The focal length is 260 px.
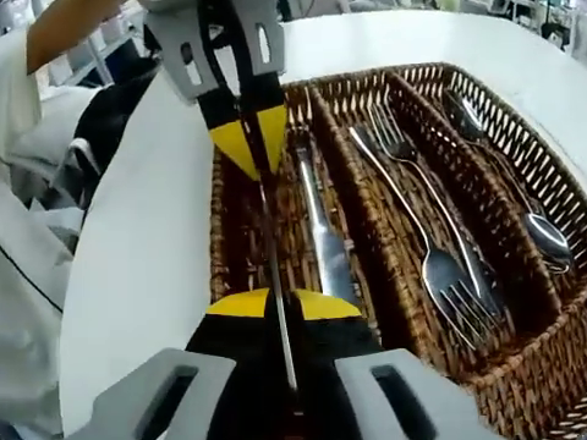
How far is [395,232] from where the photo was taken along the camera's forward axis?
6.63 inches

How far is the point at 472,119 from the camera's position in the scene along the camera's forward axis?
7.63 inches

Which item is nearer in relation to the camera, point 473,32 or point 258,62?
point 258,62

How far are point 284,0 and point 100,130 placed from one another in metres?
0.765

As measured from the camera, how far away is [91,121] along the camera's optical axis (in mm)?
665

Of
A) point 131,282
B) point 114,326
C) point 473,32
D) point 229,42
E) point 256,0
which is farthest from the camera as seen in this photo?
point 473,32

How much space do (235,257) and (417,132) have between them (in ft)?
0.586

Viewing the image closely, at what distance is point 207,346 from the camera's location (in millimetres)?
71

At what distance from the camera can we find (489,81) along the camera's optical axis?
0.263 metres

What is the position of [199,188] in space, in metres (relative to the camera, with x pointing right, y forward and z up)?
(-0.088, 0.232, 0.028)

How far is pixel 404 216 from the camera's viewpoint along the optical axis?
173 mm

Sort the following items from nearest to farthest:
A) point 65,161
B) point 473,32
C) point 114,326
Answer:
point 114,326, point 473,32, point 65,161

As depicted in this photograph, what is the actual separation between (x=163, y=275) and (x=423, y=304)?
18.6 centimetres

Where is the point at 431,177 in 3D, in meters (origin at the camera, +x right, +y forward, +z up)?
(0.109, 0.183, 0.030)

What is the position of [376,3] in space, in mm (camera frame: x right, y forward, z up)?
(930, 1898, 2213)

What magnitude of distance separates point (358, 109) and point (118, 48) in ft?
9.682

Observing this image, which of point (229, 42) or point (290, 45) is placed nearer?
point (229, 42)

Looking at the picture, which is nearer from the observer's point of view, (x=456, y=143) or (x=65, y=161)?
(x=456, y=143)

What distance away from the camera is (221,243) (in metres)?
0.133

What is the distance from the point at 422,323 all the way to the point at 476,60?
0.458m

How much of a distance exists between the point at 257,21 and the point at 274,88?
46 millimetres

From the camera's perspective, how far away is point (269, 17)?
121 mm

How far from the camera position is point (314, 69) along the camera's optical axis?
13.11 inches
